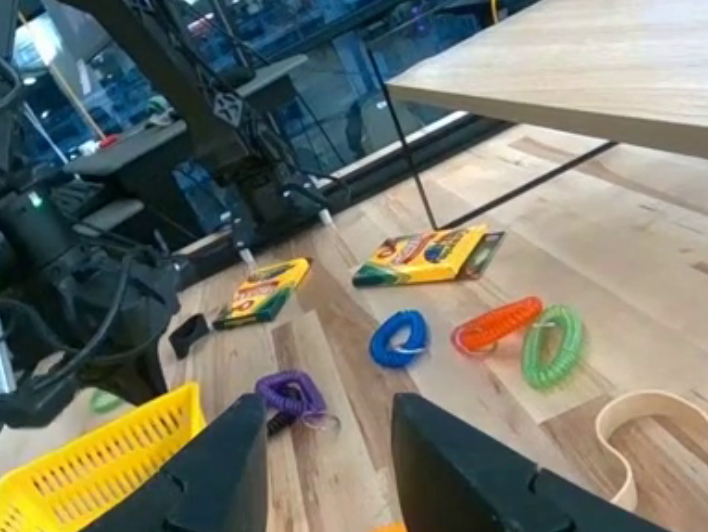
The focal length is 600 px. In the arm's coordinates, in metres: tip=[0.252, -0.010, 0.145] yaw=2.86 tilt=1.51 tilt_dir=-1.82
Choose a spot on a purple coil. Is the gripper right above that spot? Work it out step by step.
Purple coil: at (290, 392)
Where the gripper would land: below the image
Offset right in the image ≈ -0.081 m
Offset up in the image ≈ 0.269 m
Image right, in the arm's axes = (cos(yaw), sin(yaw)) = (cos(2.86), sin(2.86)) = (-0.961, 0.278)
Image up, in the arm's axes = (-sin(yaw), cos(yaw)) = (-0.278, -0.961)
Move = offset right × image right + offset up × image up = -0.081 × (-0.961, 0.278) + 0.269 × (-0.278, -0.961) = (0.003, -0.281) m
Goal = tip + move = (0.252, -0.010) + (0.003, -0.281) = (0.255, -0.291) m
Length of the move = √(0.003² + (-0.281)²) = 0.281 m
Lined up (within 0.02 m)? 0.281 ≥ 0.02, so no
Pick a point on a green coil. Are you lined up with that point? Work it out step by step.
Green coil: at (549, 373)
Where the gripper would land: below the image
Offset right in the image ≈ 0.072 m
Offset up in the image ≈ 0.191 m
Image right, in the arm's axes = (cos(yaw), sin(yaw)) = (cos(2.86), sin(2.86)) = (-0.961, 0.278)
Image up, in the arm's axes = (-sin(yaw), cos(yaw)) = (-0.278, -0.961)
Move = offset right × image right + offset up × image up = 0.072 × (-0.961, 0.278) + 0.191 × (-0.278, -0.961) = (-0.122, -0.164) m
Goal = tip + move = (0.252, -0.010) + (-0.122, -0.164) = (0.130, -0.174) m
Length of the move = √((-0.122)² + (-0.164)²) = 0.204 m
Lined up (within 0.02 m)? 0.204 ≥ 0.02, so no
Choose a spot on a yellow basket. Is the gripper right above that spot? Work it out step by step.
Yellow basket: at (50, 497)
Where the gripper would land: below the image
Offset right in the image ≈ -0.252 m
Offset up in the image ≈ 0.225 m
Image right, in the arm's axes = (cos(yaw), sin(yaw)) = (cos(2.86), sin(2.86)) = (-0.961, 0.278)
Image up, in the arm's axes = (-sin(yaw), cos(yaw)) = (-0.278, -0.961)
Move = offset right × image right + offset up × image up = -0.252 × (-0.961, 0.278) + 0.225 × (-0.278, -0.961) = (0.180, -0.286) m
Goal = tip + move = (0.252, -0.010) + (0.180, -0.286) = (0.432, -0.296) m
Length of the move = √(0.180² + (-0.286)²) = 0.338 m
Lined up (within 0.02 m)? 0.338 ≥ 0.02, so no
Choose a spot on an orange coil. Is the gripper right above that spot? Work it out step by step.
Orange coil: at (475, 336)
Where the gripper would land: below the image
Offset right in the image ≈ 0.048 m
Offset up in the image ≈ 0.250 m
Image right, in the arm's axes = (cos(yaw), sin(yaw)) = (cos(2.86), sin(2.86)) = (-0.961, 0.278)
Image up, in the arm's axes = (-sin(yaw), cos(yaw)) = (-0.278, -0.961)
Move = offset right × image right + offset up × image up = 0.048 × (-0.961, 0.278) + 0.250 × (-0.278, -0.961) = (-0.116, -0.227) m
Goal = tip + move = (0.252, -0.010) + (-0.116, -0.227) = (0.136, -0.237) m
Length of the move = √((-0.116)² + (-0.227)²) = 0.255 m
Lined up (within 0.02 m)? 0.255 ≥ 0.02, so no
